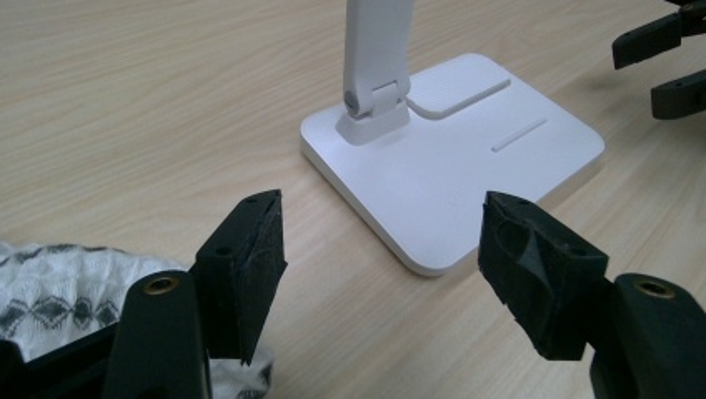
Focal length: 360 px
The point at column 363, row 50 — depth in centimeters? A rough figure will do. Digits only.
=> 18
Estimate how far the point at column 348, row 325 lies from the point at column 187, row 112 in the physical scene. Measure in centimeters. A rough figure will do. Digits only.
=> 18
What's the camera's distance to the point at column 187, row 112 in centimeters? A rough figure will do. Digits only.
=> 24
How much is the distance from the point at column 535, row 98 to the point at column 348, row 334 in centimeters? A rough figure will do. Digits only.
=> 21
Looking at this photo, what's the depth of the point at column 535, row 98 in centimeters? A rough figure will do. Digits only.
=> 26
